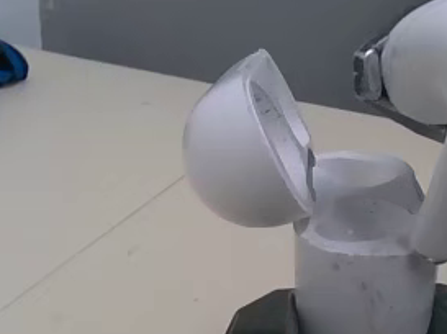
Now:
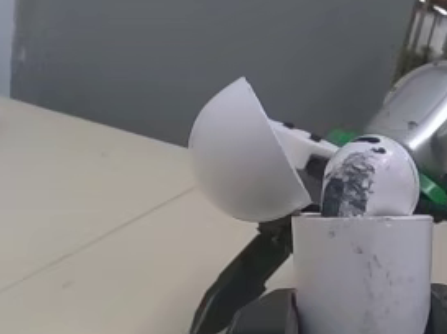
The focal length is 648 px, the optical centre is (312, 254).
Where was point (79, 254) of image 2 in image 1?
[127, 208]
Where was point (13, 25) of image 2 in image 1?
out of view
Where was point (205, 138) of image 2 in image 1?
moved
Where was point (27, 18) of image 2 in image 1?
out of view
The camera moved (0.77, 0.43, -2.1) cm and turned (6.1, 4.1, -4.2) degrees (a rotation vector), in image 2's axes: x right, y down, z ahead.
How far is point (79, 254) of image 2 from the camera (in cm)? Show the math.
Match in image 1: (127, 208)
Lens distortion: small
Without the rotation = (127, 208) rotated by (-6.1, -4.1, 4.2) degrees = (78, 261)
Shift in y = 261 − 254 = 7 px, too small to triangulate
Estimated depth ≈ 42.1 cm
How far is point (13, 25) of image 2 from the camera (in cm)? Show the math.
Match in image 1: out of view, so can't triangulate
Estimated depth ≈ 88.0 cm
